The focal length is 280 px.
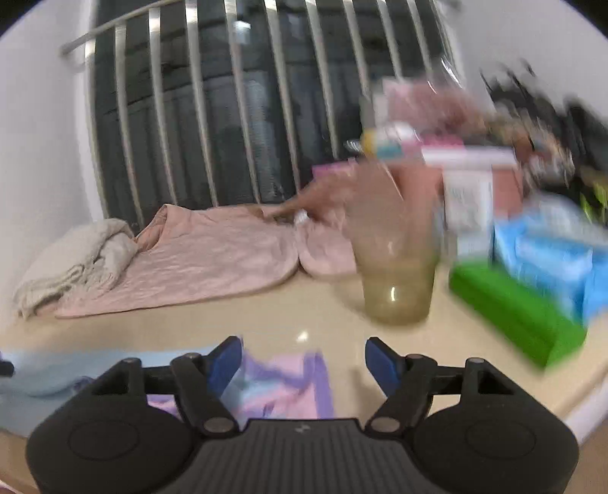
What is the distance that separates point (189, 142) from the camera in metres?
0.778

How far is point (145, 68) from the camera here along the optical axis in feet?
2.180

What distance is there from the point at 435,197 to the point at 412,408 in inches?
13.20

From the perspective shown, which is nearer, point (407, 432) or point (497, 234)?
point (407, 432)

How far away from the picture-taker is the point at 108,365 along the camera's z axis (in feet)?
0.779

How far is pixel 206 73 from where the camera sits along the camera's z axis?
71.8cm

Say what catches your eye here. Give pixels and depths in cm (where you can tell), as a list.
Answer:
- tinted cup (395, 277): 23.0 cm
- green box (517, 308): 18.6 cm
- blue pack (551, 258)

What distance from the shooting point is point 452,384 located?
0.268ft

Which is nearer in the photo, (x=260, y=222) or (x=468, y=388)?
(x=468, y=388)

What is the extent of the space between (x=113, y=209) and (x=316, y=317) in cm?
92.6

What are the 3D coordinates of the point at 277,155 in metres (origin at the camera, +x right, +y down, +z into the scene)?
(-0.089, -0.381, 0.847)

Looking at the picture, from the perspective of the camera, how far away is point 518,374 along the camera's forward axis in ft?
0.518

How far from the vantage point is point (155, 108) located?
2.378 feet

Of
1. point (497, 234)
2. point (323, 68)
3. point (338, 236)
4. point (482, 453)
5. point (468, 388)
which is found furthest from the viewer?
point (323, 68)

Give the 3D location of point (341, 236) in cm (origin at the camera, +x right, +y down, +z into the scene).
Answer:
(6.6, -7.1, 51.5)

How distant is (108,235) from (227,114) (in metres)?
0.534

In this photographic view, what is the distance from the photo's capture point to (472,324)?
0.226m

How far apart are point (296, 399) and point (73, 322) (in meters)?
0.420
